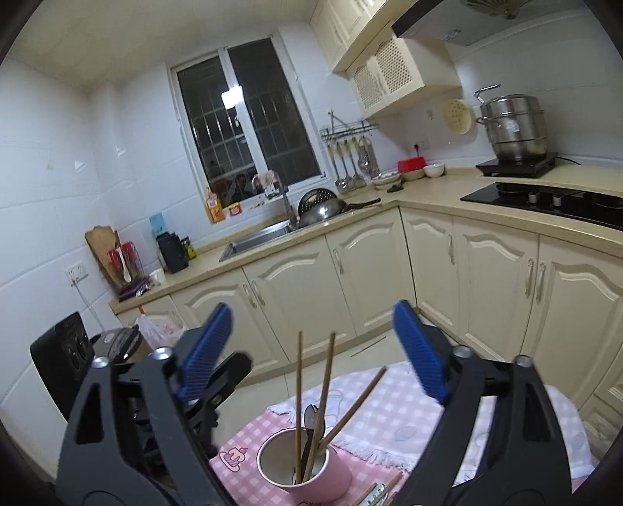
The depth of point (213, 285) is 109.8 centimeters.
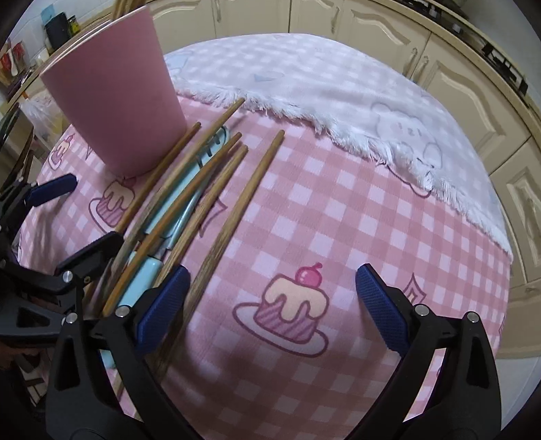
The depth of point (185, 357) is 9.6 centimeters.
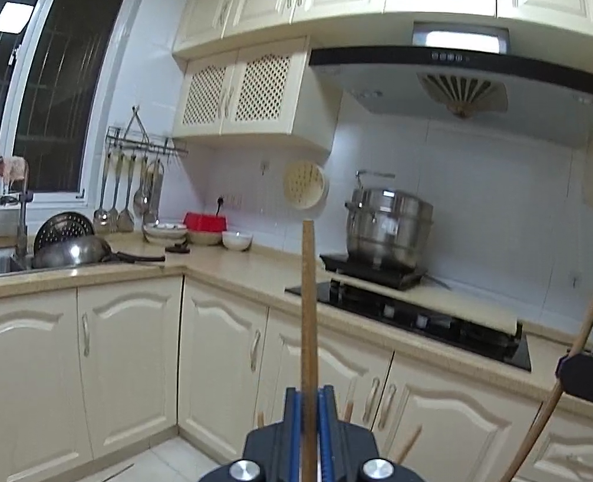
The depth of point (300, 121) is 138.4 centimeters.
